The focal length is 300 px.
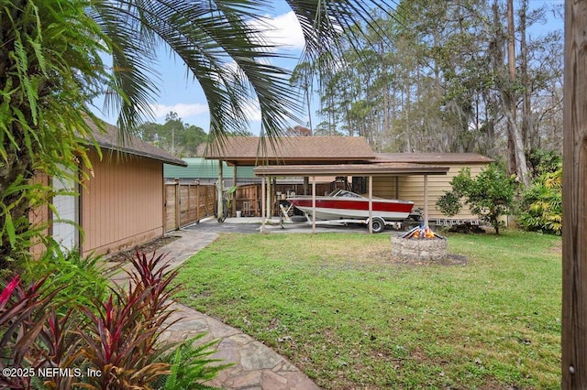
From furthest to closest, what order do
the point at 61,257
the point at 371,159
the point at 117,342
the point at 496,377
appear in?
the point at 371,159, the point at 496,377, the point at 61,257, the point at 117,342

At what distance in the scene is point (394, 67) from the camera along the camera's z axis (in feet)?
7.54

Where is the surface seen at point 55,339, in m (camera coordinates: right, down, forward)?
(-0.93, 0.57, 1.17)

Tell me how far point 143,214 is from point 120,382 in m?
7.82

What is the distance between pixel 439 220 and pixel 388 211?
343 cm

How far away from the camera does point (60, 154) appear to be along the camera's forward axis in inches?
63.3

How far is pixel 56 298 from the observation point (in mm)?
1637

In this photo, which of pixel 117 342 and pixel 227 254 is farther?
pixel 227 254

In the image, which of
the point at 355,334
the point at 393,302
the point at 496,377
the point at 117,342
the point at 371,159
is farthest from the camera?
the point at 371,159

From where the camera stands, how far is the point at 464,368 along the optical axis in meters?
2.59

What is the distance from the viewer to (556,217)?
9.90 metres

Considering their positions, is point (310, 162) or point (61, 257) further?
point (310, 162)

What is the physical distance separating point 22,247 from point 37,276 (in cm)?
17

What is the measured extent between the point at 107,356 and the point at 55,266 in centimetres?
68

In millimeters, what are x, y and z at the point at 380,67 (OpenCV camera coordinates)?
(488, -720, 1675)

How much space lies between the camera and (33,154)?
1.41m

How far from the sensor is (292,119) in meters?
2.38

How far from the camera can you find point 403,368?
2.58m

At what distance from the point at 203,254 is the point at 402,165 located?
8.08m

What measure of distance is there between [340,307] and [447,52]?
1351 centimetres

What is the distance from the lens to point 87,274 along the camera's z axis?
1749mm

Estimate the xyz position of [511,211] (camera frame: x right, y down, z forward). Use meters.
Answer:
(6.80, 0.53, 9.29)

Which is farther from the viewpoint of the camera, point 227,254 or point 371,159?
point 371,159
